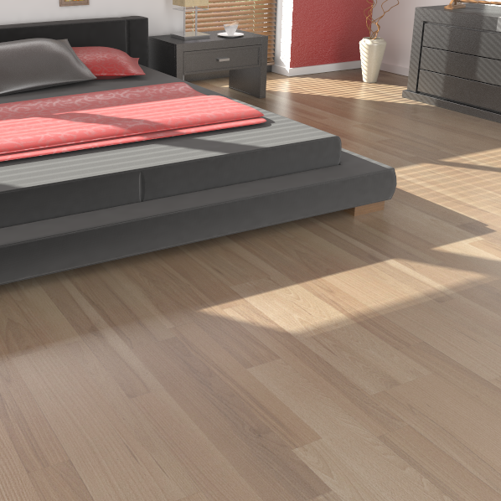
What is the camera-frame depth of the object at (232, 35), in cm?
502.0
